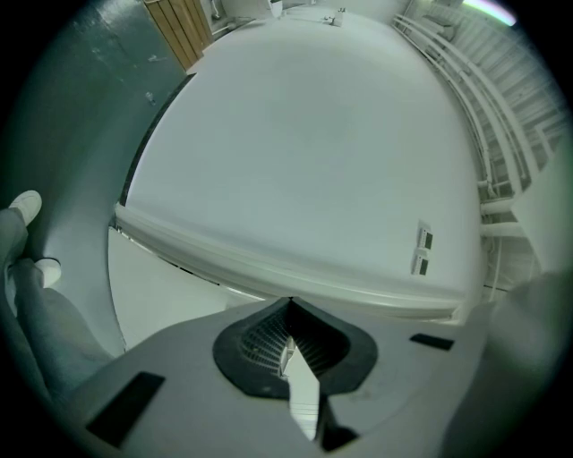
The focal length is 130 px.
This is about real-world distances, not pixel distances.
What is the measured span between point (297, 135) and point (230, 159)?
253 millimetres

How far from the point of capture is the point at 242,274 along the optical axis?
394 millimetres

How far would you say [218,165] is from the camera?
1.359 ft

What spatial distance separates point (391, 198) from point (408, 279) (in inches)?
13.44

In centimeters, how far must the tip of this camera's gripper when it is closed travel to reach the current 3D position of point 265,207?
34.1

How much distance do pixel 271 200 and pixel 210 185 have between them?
22.0cm

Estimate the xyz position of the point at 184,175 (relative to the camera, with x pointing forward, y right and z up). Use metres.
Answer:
(0.410, -0.377, 0.208)

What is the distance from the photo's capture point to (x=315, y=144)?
42.6cm

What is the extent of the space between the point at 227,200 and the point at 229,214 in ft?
0.149

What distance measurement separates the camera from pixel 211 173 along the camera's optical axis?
16.26 inches

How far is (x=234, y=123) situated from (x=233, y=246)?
462 millimetres

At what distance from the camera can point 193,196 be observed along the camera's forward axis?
0.410 m

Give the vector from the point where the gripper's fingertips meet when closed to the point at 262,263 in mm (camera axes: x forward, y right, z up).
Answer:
(288, -81, -43)

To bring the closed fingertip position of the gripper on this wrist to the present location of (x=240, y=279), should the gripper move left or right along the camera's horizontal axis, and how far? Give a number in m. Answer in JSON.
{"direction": "left", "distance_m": 0.151}

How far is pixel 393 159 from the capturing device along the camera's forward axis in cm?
44.1

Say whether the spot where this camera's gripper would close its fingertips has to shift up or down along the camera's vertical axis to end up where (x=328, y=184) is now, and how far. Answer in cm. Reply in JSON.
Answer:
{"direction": "up", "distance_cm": 21.0}

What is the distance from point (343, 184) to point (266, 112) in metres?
0.408

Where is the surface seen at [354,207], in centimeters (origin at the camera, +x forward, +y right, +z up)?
(42.7, 23.1, 8.4)

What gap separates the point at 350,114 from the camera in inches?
16.96

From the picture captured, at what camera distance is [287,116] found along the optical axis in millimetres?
423

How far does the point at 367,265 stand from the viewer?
1.382ft

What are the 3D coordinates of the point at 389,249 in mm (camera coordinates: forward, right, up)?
(429, 382, -65)
